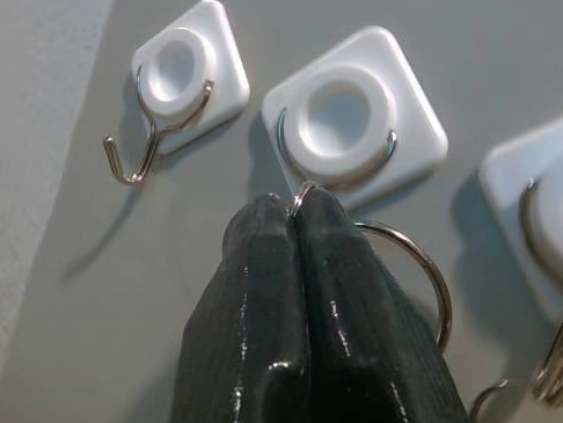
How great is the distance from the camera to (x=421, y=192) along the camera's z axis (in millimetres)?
118

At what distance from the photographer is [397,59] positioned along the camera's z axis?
0.377 ft

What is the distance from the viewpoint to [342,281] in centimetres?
6.8

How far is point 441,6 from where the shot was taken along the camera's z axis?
117 millimetres

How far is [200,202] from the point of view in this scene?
155 millimetres

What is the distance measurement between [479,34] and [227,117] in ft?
0.234

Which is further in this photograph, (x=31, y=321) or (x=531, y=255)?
(x=31, y=321)

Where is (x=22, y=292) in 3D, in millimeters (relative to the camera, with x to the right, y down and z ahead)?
(-116, 36, 203)

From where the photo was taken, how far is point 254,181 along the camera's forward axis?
143 mm

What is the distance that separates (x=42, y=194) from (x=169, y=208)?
0.079 m

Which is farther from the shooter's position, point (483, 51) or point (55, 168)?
point (55, 168)

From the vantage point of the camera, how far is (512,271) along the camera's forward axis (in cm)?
10.6

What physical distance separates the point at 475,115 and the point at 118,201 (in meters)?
0.127

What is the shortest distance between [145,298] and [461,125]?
11.6 centimetres

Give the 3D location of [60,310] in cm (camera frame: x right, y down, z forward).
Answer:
(-9.1, 4.1, 18.8)

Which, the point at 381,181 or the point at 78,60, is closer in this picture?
the point at 381,181

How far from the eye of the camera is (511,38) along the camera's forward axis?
0.109m

